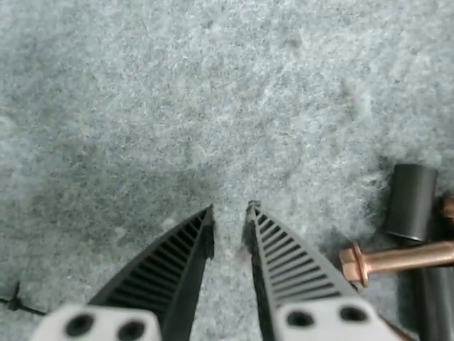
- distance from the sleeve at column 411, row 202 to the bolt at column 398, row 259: 0.025m
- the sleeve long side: 0.033m
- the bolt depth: 0.135m
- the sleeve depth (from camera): 0.139m
